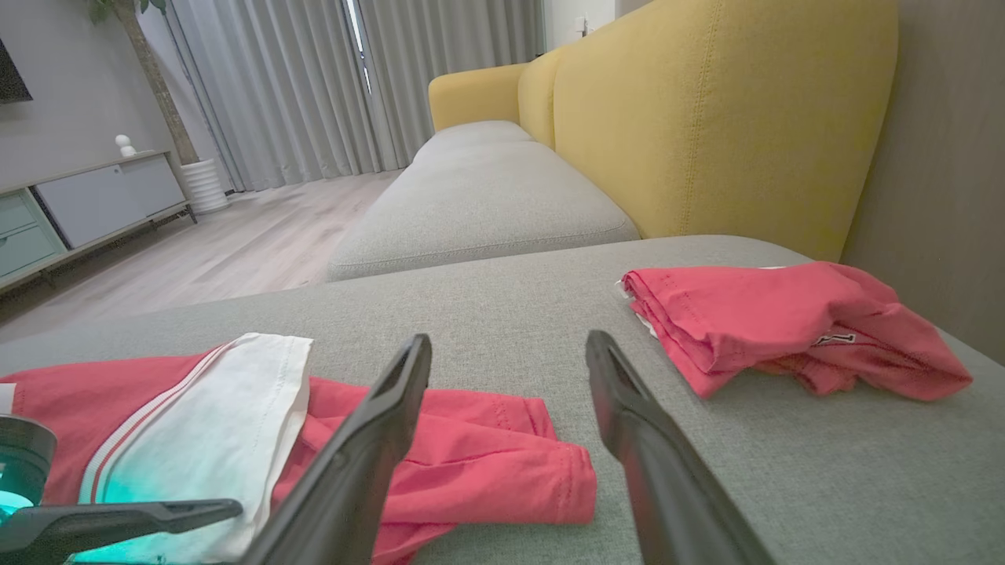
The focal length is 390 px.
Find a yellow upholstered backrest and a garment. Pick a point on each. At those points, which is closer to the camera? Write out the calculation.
Yellow upholstered backrest: at (724, 92), depth: about 49.2 cm
Garment: at (807, 320), depth: about 20.3 cm
Comparison: 20.3 < 49.2
Answer: garment
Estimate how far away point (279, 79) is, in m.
3.143
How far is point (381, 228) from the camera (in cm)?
68.7
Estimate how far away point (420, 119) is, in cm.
334.5
